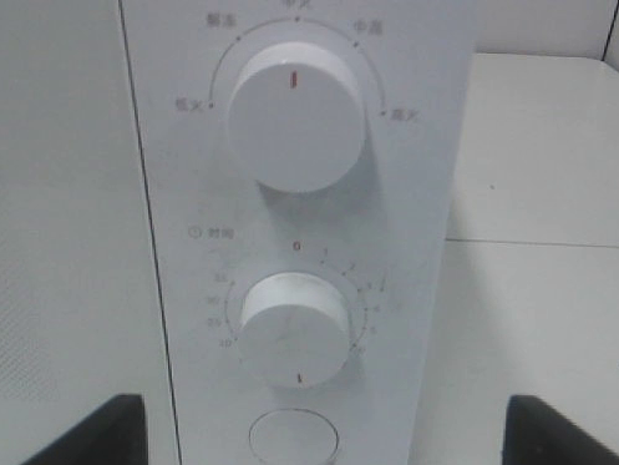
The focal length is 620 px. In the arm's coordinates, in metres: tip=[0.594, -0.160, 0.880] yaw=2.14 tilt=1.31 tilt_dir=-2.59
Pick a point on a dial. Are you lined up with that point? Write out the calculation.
Dial: pixel (295, 119)
Spot straight below the gripper: below the image
Offset right in the image ≈ -0.009 m
Offset up in the image ≈ 0.078 m
Image right, in the arm's axes = (cos(yaw), sin(yaw)) = (cos(2.14), sin(2.14)) = (-0.539, 0.842)
Image up, in the arm's axes = (-sin(yaw), cos(yaw)) = (-0.842, -0.539)
Move = offset right · image right + offset up · image up = -0.009 · (-0.539, 0.842) + 0.078 · (-0.842, -0.539) = (-0.061, -0.050) m
Goal = tip + move = (0.594, -0.160) + (-0.061, -0.050) = (0.533, -0.210) m
Distance to move = √((-0.061)² + (-0.050)²) = 0.079 m
Lined up (within 0.02 m)? 0.079 ≥ 0.02, so no
